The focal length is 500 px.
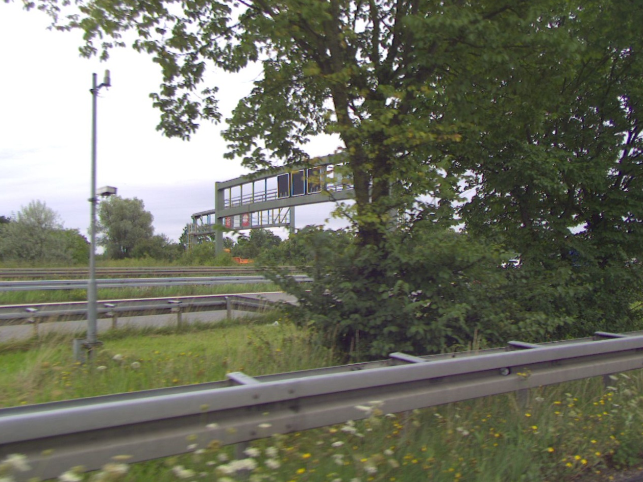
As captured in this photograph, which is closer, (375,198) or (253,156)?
(375,198)

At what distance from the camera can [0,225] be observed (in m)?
33.2

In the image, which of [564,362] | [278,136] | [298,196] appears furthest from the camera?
[298,196]

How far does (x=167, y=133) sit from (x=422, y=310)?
14.2ft

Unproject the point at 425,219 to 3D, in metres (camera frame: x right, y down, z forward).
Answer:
(1.25, -0.25, 6.16)

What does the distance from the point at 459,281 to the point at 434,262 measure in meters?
1.01

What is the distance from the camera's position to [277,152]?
7.97m

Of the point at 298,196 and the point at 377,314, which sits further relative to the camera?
the point at 298,196

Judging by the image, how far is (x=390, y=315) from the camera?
16.5 feet

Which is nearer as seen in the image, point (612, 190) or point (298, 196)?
point (612, 190)

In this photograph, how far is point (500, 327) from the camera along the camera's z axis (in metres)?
5.02

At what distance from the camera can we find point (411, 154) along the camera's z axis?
5.74m

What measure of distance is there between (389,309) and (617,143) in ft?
21.8

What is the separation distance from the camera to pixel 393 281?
17.2 feet

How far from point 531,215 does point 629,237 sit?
2.03 m

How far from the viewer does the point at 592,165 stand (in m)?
9.48

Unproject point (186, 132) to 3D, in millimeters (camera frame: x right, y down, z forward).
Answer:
(-1957, -1503, 7193)

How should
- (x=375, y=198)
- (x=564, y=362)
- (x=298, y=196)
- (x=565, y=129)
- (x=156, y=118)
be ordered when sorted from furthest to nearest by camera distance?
(x=298, y=196)
(x=565, y=129)
(x=156, y=118)
(x=375, y=198)
(x=564, y=362)

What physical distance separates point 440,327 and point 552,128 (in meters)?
7.84

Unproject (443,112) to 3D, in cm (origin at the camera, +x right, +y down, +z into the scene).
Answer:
(144, -146, 602)

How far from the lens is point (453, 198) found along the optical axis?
17.0 feet

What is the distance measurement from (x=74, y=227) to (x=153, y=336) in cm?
3510

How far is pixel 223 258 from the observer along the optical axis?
1768 inches
